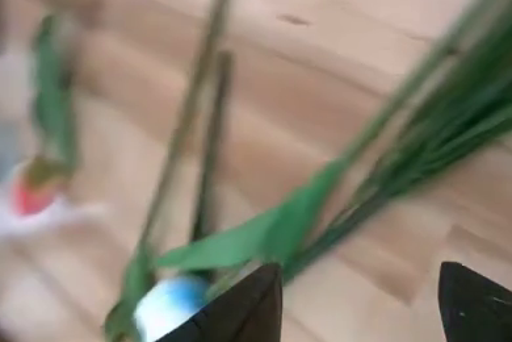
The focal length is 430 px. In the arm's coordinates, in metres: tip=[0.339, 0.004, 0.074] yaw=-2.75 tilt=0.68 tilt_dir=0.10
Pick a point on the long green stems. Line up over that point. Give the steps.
Long green stems: pixel (473, 91)
Where the gripper would land: (463, 230)
Gap right in the picture ~ 0.004 m
Gap up in the picture ~ 0.052 m
Picture right, in the arm's axes = (cos(yaw), sin(yaw)) = (cos(-2.75), sin(-2.75)) = (-0.924, -0.382)
Picture up, in the arm's axes = (-sin(yaw), cos(yaw)) = (0.382, -0.924)
Move = gap right * picture right + gap up * picture up = 0.004 * (-0.924, -0.382) + 0.052 * (0.382, -0.924) = (0.016, -0.050) m
Target = tip + move = (0.339, 0.004) + (0.016, -0.050) = (0.355, -0.046) m
Length of the move = sqrt(0.016**2 + (-0.050)**2) = 0.052 m
Lined up before the move (within 0.02 m)? 0.052 >= 0.02, so no
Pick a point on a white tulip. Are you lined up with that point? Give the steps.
White tulip: pixel (164, 305)
Where the gripper would land: (463, 230)
Gap right in the picture ~ -0.141 m
Gap up in the picture ~ -0.053 m
Picture right, in the arm's axes = (cos(yaw), sin(yaw)) = (cos(-2.75), sin(-2.75)) = (-0.924, -0.382)
Picture up, in the arm's axes = (-sin(yaw), cos(yaw)) = (0.382, -0.924)
Move = gap right * picture right + gap up * picture up = -0.141 * (-0.924, -0.382) + (-0.053) * (0.382, -0.924) = (0.110, 0.103) m
Target = tip + move = (0.339, 0.004) + (0.110, 0.103) = (0.449, 0.107) m
Length of the move = sqrt(0.110**2 + 0.103**2) = 0.151 m
Lined up (within 0.02 m)? 0.151 >= 0.02, so no
